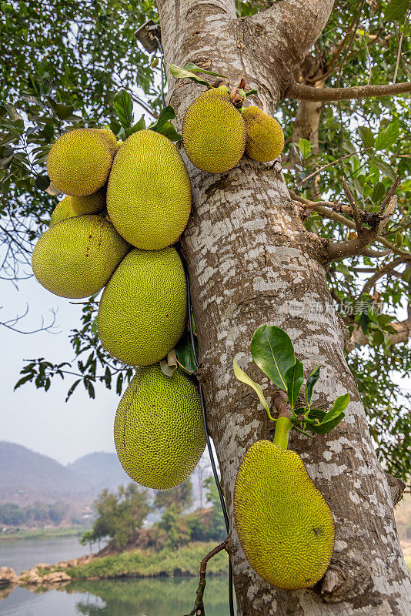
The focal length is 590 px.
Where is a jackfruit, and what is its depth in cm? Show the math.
Location: (282, 517)
Opposite edges: (258, 440), (303, 587)
Apparent size = √((303 - 258)² + (587 - 440)²) = 154 px
True size ≈ 32.4 cm
Distance = focal length · true size / apparent size = 590 · 32.4 / 154 = 124.1 cm
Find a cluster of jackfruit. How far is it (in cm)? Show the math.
Location: (133, 282)
Opposite edges: (99, 132), (170, 486)
Apparent size = √((170 - 99)² + (486 - 132)²) = 361 px
True size ≈ 100.6 cm
Distance = focal length · true size / apparent size = 590 · 100.6 / 361 = 164.4 cm
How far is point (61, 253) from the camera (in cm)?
169.4
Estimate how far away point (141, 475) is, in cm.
160.2
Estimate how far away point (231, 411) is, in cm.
144.5
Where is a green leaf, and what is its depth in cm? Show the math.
Location: (272, 353)
Opposite edges: (264, 325), (285, 390)
Apparent size = √((285 - 264)² + (390 - 325)²) = 68 px
True size ≈ 16.0 cm
Distance = focal length · true size / apparent size = 590 · 16.0 / 68 = 138.8 cm
